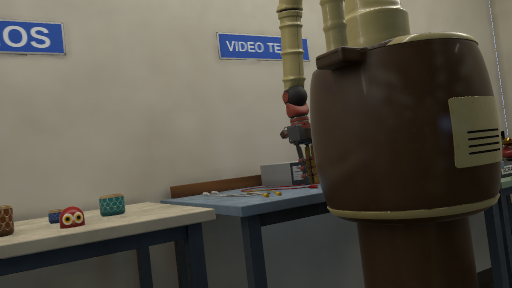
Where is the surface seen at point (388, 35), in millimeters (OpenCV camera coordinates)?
(290, -238, 923)

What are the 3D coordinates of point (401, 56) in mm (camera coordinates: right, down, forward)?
(273, -164, 790)

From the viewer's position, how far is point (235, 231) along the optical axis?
186.5 cm

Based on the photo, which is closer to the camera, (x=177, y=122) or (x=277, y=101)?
(x=177, y=122)

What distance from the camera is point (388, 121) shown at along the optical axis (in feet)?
2.59

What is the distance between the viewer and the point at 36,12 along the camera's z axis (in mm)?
1549

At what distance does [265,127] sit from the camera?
1993 millimetres

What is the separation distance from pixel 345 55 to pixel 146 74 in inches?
44.32

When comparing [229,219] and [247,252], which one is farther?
[229,219]

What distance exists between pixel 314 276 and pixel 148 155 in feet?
3.28

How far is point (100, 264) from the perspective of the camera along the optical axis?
1.58 meters

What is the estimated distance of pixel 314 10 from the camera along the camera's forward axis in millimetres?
2211

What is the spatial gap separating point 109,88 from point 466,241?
4.414 feet

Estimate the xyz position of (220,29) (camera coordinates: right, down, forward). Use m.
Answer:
(-0.162, -0.523, 1.923)

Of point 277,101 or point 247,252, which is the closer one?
point 247,252

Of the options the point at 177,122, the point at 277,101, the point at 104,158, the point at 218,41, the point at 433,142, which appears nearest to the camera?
the point at 433,142

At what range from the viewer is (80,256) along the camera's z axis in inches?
38.18

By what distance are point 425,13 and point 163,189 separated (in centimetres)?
200.3

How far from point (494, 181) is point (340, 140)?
0.30 meters

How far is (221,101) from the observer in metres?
1.89

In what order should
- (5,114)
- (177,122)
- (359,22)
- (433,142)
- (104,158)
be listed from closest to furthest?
(433,142)
(359,22)
(5,114)
(104,158)
(177,122)

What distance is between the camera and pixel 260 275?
1129 mm

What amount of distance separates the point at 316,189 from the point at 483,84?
2.064 ft
